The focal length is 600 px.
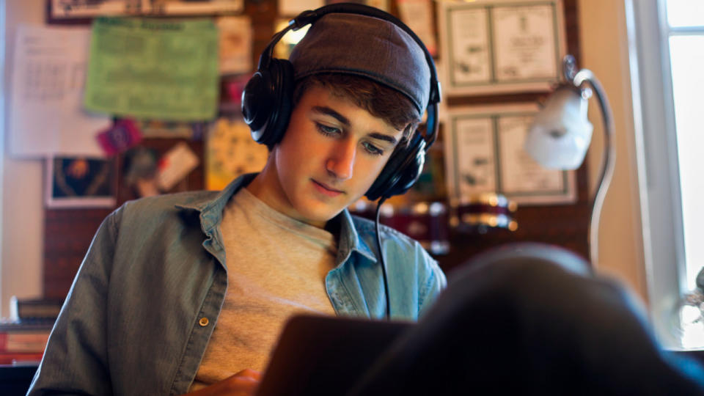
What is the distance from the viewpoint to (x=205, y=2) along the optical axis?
1940mm

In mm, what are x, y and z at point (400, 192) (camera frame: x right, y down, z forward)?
(81, -9, 997)

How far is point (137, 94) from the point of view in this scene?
192 cm

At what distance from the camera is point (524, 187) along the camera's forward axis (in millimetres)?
1872

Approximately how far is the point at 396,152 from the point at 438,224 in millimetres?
786

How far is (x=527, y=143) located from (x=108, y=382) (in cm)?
120

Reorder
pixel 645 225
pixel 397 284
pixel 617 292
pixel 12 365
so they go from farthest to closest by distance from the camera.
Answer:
1. pixel 645 225
2. pixel 397 284
3. pixel 12 365
4. pixel 617 292

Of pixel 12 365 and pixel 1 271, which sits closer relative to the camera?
pixel 12 365

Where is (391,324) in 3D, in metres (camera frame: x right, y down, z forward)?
(0.02, 0.07, 0.35)

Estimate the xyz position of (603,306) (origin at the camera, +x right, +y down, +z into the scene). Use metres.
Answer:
(0.10, 0.05, 0.25)

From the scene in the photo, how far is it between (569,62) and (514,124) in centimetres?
31

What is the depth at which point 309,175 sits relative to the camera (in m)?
0.87

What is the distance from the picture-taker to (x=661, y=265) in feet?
6.03

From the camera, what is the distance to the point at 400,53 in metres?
0.85

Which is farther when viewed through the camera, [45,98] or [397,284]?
[45,98]

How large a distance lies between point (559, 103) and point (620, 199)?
18.6 inches

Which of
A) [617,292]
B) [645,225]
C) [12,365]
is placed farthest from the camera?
[645,225]

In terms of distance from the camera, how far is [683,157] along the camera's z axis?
1.89 metres

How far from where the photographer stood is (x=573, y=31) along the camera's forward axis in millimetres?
1898

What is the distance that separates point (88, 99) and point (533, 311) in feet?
6.31

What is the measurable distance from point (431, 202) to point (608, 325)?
1.62 metres

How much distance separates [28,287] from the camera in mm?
1873

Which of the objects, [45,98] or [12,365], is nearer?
[12,365]
